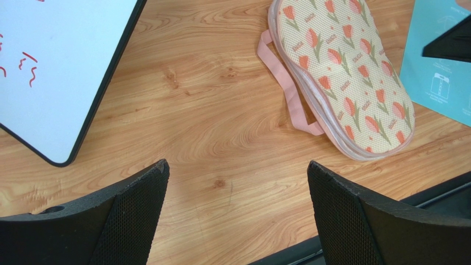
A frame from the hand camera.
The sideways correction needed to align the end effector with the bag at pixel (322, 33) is 13.2 cm to the right.
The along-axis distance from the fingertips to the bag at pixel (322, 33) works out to 28.5 cm.
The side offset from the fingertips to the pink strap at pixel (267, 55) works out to 4.4 cm to the right.
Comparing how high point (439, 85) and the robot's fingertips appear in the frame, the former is higher.
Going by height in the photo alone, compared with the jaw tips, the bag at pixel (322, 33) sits higher.
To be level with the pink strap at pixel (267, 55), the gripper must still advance 25.7 cm.
